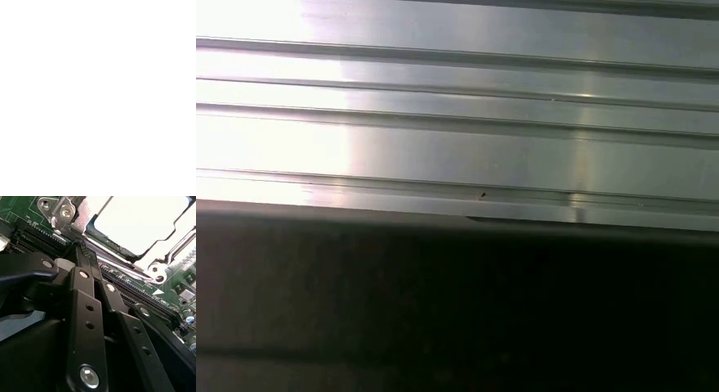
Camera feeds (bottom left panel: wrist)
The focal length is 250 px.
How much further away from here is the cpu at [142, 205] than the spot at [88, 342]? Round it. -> The cpu at [142, 205] is farther from the camera than the spot at [88, 342] by 6 cm.
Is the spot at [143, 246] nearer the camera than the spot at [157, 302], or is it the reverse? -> Looking at the spot at [143, 246] and the spot at [157, 302], what sits nearer the lens is the spot at [143, 246].
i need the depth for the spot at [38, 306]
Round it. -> Along the camera's viewing axis, the spot at [38, 306] is 11 cm out.
